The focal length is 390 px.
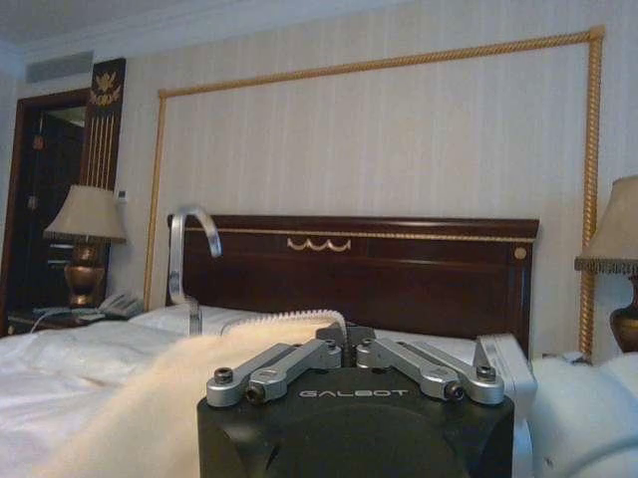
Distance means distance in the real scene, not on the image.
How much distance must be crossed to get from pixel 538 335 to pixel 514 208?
0.541 metres

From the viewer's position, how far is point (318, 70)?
6.891ft

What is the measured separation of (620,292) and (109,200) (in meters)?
2.644

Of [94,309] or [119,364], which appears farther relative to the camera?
[94,309]

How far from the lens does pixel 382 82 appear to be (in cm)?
195.9

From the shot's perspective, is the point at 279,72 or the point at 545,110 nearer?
the point at 545,110

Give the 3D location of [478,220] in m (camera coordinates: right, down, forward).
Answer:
(0.673, -0.102, 1.682)

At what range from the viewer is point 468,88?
180.1 cm

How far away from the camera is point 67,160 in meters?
3.262

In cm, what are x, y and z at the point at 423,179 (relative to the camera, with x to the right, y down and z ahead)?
(48.1, -30.5, 185.3)

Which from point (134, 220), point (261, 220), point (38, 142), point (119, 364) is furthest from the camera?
point (38, 142)

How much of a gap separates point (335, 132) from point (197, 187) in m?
0.909

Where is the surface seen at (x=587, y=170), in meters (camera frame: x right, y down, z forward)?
(1.090, -0.302, 1.594)

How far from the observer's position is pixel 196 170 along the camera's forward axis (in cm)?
237.4

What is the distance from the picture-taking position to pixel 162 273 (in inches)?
95.87

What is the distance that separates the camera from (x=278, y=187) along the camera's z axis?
2.147 metres

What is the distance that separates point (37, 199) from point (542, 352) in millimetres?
3657

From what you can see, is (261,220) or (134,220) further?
(134,220)

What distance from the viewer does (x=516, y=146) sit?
67.18 inches

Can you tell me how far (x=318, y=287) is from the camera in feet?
6.452

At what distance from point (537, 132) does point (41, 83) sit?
348.9 cm

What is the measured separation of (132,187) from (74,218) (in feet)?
1.424

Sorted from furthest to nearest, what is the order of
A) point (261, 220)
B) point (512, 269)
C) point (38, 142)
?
point (38, 142)
point (261, 220)
point (512, 269)
